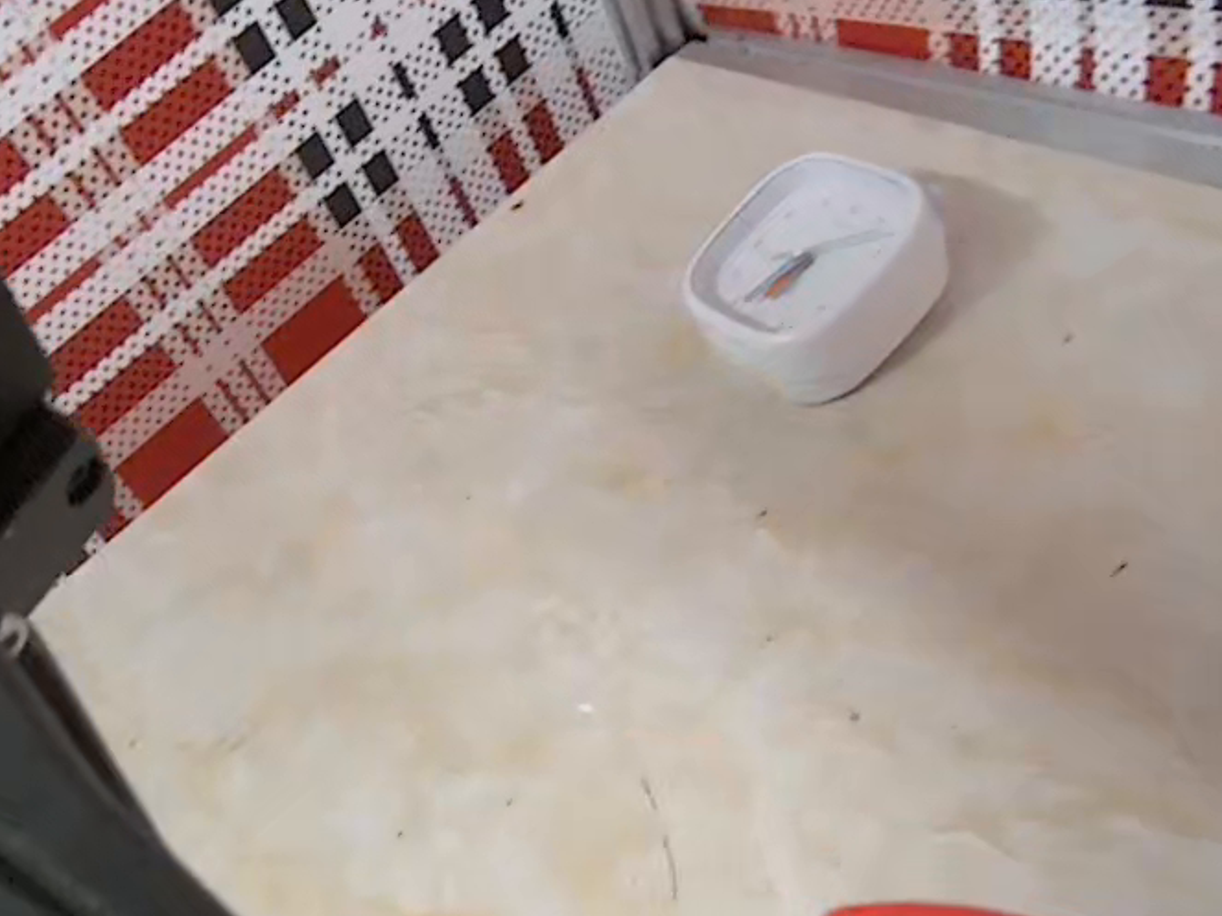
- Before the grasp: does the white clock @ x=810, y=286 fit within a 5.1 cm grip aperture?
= No.
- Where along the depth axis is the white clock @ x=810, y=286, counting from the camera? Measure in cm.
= 50.7
